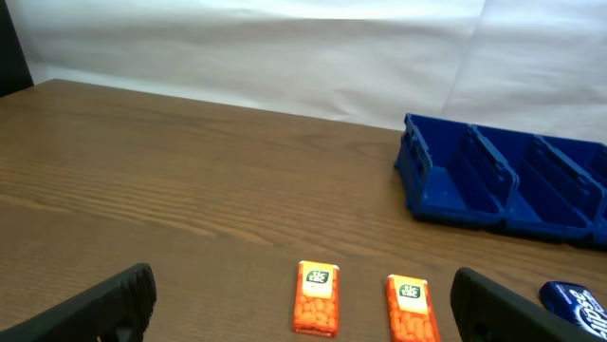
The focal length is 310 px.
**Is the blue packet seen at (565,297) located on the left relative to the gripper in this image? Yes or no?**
No.

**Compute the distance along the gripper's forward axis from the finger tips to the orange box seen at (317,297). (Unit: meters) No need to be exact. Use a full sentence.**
Measured along the approach axis, the fingertips are short of the orange box seen at (317,297) by 0.12 meters.

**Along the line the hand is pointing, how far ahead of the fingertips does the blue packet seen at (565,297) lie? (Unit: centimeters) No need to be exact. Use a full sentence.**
The along-axis distance from the fingertips to the blue packet seen at (565,297) works out to 14 centimeters.

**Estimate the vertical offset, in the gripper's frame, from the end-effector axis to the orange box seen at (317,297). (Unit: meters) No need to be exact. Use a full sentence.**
In the tool frame, the vertical correction needed to align with the orange box seen at (317,297) is 0.14 meters down.

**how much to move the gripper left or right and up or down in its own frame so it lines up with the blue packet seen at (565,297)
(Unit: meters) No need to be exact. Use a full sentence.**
The sideways and vertical offset from the gripper's axis to the blue packet seen at (565,297) is 0.24 meters right and 0.15 meters down.

